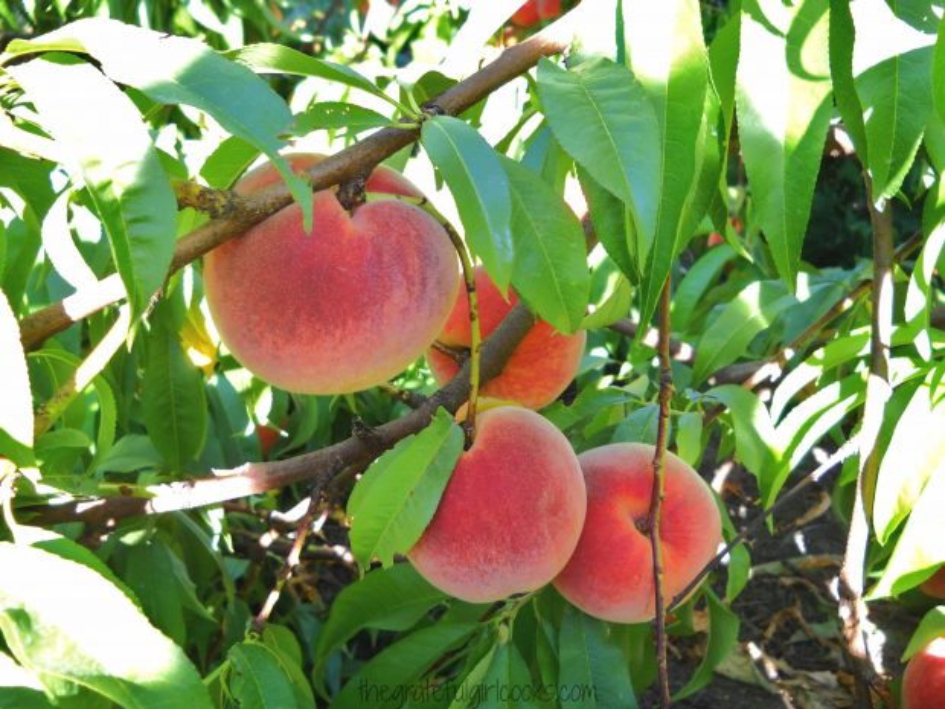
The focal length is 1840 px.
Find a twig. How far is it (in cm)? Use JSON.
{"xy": [299, 464], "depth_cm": 68.6}
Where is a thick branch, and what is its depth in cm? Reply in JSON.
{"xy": [317, 179], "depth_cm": 56.8}
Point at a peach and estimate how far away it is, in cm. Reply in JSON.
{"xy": [333, 288], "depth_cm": 58.3}
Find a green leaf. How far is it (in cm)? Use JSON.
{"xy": [183, 84], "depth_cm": 50.0}
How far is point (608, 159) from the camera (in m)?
0.52
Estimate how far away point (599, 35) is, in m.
0.57
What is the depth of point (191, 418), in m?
0.81
